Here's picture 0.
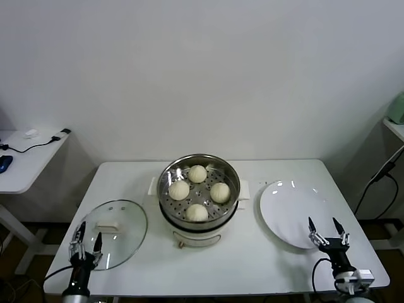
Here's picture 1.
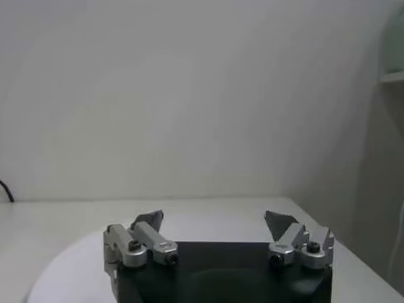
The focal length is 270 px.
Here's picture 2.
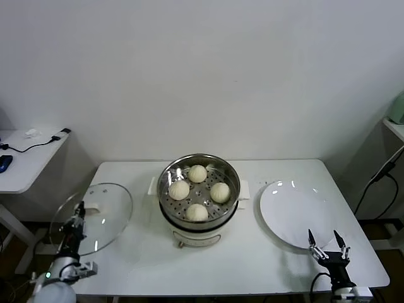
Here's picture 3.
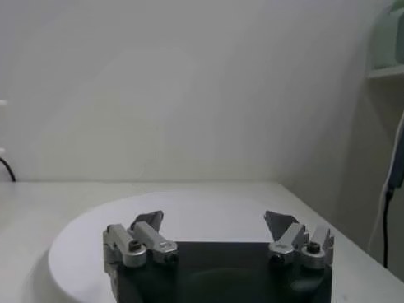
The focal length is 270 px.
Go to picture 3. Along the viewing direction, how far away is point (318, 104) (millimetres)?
651mm.
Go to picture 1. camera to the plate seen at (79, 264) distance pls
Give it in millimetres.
325mm.
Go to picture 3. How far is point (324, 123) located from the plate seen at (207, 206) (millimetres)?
379mm.
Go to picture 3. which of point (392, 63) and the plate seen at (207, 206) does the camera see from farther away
Point (392, 63).
